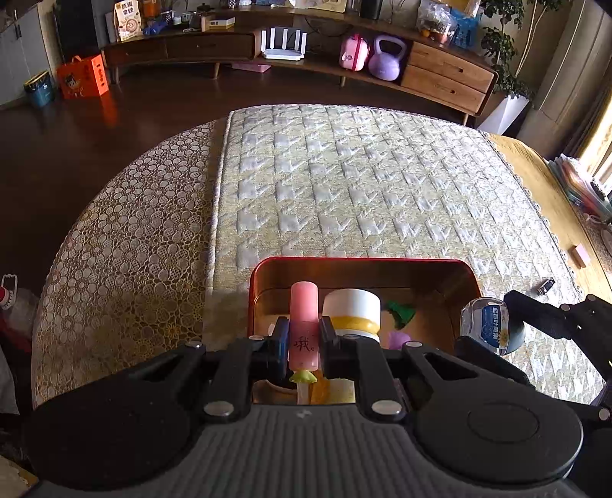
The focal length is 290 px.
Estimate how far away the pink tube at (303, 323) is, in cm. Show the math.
Physical size ≈ 4.7 cm
Edge pixels: (303, 281), (303, 370)
Size in the image = 370 - 281 = 89 px
Distance = focal length × physical size / size in the image = 290 × 4.7 / 89 = 15.3 cm
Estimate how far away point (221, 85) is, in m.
1.431
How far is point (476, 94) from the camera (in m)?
1.194
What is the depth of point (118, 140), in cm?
112.2
